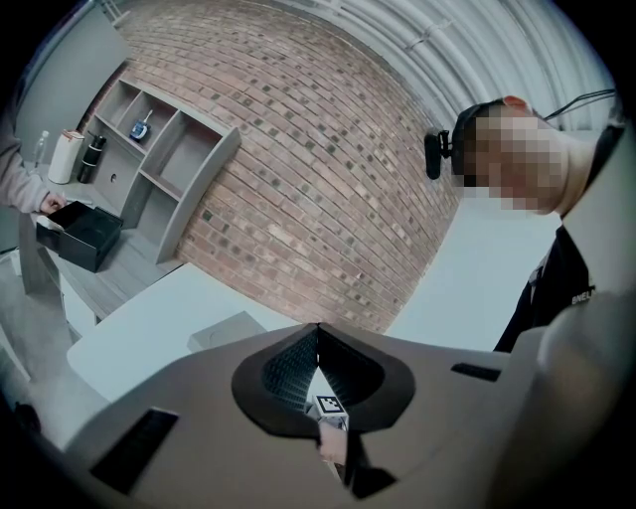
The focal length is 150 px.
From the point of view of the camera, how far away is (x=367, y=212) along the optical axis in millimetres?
738

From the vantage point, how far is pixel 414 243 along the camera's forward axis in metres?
0.878

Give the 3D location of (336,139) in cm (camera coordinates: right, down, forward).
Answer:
(9.3, -53.8, 61.5)

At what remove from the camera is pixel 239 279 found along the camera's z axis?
642mm

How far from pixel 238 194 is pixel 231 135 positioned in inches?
9.13

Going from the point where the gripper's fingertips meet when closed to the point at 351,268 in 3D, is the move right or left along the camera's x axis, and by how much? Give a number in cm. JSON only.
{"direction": "right", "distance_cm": 17.5}

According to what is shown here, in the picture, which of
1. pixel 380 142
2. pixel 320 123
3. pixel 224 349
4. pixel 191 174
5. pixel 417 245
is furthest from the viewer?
pixel 417 245

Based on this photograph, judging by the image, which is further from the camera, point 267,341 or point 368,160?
point 368,160

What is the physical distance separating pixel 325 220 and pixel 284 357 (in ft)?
2.146

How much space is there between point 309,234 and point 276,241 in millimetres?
152

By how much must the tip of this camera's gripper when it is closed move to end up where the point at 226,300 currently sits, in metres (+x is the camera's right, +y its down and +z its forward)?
(-0.381, 0.146, 0.437)

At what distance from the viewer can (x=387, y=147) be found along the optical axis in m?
0.689

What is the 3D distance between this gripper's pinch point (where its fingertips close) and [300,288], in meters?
0.642

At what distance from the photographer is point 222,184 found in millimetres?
536

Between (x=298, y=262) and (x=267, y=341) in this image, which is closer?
(x=267, y=341)

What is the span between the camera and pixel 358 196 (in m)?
0.707

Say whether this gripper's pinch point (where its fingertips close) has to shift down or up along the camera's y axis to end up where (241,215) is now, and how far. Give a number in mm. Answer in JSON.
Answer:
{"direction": "up", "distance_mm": 210}

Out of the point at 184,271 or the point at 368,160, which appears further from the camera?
the point at 368,160

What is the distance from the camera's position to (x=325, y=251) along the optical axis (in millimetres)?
723

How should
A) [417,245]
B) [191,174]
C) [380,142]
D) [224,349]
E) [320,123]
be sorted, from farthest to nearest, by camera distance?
[417,245] > [380,142] > [320,123] > [191,174] > [224,349]

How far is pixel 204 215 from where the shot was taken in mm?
542

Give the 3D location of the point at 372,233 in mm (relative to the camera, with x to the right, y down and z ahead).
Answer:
(295, -103, 772)

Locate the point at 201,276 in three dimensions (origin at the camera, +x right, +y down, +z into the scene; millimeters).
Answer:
(-496, 106, 549)

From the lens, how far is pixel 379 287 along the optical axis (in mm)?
873

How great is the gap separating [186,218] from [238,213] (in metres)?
0.218

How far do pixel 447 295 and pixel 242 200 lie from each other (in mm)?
1282

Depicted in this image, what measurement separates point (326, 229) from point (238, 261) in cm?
42.7
